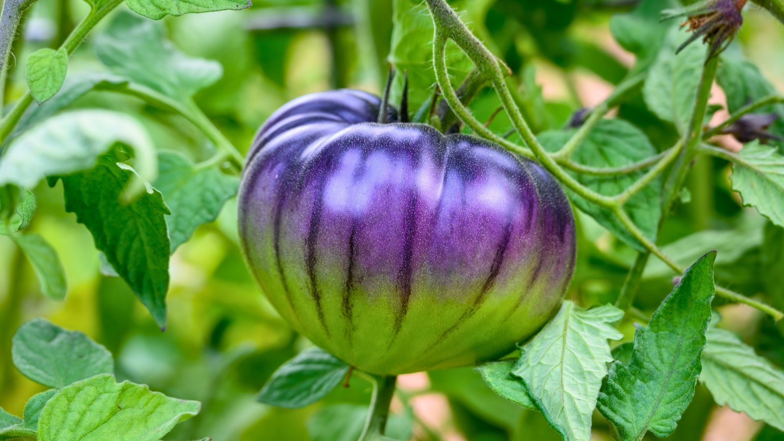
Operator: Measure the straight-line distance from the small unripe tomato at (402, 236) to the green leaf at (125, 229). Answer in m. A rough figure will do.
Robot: About 0.08 m
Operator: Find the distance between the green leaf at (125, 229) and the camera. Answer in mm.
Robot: About 316 mm
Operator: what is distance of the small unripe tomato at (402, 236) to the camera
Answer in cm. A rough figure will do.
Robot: About 29 cm
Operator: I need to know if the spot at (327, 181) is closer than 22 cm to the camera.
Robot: No
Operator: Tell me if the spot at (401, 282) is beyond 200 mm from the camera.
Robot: Yes
